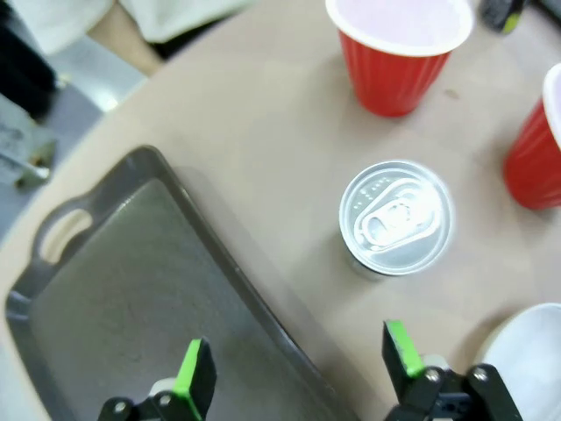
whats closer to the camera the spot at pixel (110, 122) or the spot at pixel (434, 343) the spot at pixel (434, 343)
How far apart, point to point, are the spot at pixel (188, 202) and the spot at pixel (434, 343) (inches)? 9.1 inches
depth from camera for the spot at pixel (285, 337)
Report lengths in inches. 8.7 inches
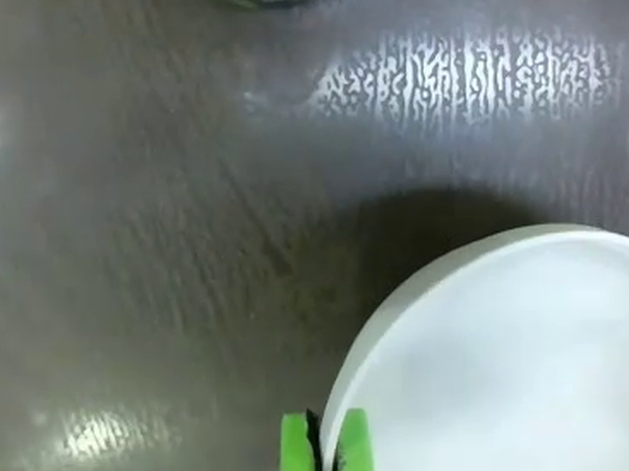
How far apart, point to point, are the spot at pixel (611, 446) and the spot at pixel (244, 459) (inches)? 5.0 inches
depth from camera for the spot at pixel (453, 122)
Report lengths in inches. 7.2 inches
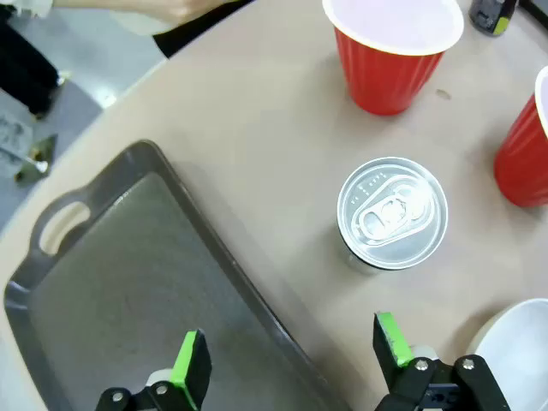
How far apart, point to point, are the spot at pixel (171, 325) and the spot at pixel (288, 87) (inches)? 9.3 inches
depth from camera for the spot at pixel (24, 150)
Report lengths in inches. 47.6 inches
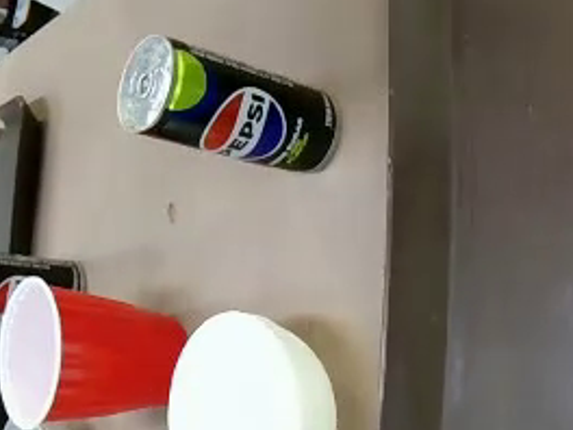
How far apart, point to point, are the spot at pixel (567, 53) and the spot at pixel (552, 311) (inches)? 4.4 inches
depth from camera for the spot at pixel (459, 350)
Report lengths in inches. 13.9 inches
